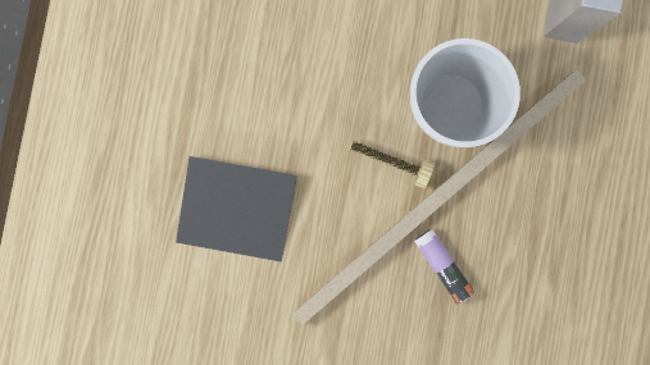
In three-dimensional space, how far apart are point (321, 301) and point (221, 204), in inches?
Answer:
3.6
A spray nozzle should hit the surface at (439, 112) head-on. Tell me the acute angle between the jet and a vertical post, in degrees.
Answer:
0
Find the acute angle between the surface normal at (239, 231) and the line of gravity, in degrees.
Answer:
13
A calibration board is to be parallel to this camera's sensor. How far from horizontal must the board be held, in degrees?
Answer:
2
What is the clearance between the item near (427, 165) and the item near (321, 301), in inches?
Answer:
0.2
